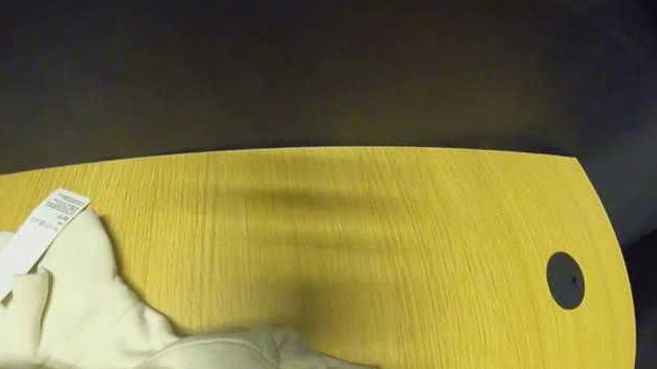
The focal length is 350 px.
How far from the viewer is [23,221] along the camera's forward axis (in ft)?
0.527

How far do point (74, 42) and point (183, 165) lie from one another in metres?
0.126

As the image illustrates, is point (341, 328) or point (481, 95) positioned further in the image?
point (481, 95)

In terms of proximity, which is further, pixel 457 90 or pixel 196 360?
pixel 457 90

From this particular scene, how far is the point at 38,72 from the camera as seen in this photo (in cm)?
13.3

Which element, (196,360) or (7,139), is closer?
(196,360)

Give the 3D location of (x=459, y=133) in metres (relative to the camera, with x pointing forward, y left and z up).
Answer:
(0.275, -0.115, 0.051)

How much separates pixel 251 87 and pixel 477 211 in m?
0.194

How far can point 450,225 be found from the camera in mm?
237

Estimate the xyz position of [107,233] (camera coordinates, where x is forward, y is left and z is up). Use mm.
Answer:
(179, 139, -33)

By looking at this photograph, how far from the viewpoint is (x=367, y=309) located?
185 mm

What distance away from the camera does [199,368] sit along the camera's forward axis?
0.398 feet

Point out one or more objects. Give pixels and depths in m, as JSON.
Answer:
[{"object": "garment", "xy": [48, 338], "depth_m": 0.121}, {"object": "table", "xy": [386, 244], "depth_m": 0.215}]

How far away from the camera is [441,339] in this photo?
0.593 ft

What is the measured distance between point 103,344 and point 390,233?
0.625 ft

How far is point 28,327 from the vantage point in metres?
0.119

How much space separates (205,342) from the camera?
13.2 centimetres

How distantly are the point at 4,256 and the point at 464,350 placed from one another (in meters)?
0.308
